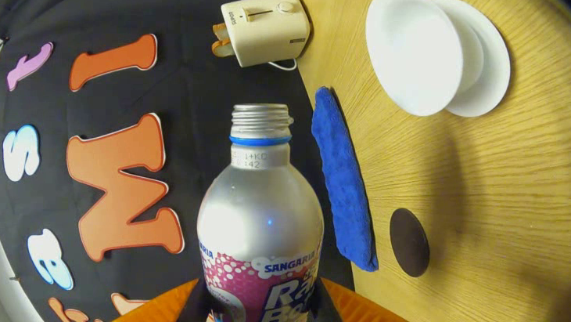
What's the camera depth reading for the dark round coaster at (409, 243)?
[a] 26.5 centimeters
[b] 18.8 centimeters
a
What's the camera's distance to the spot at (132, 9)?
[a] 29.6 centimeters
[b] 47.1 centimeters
b
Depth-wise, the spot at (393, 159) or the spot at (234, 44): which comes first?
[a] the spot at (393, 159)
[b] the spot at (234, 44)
a
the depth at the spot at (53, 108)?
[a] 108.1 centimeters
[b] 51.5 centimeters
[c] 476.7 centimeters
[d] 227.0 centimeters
b
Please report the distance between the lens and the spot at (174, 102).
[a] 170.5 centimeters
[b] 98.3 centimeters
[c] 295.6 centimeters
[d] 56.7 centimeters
d
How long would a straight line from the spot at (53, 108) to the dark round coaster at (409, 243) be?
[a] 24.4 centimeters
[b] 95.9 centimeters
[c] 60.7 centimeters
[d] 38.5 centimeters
b
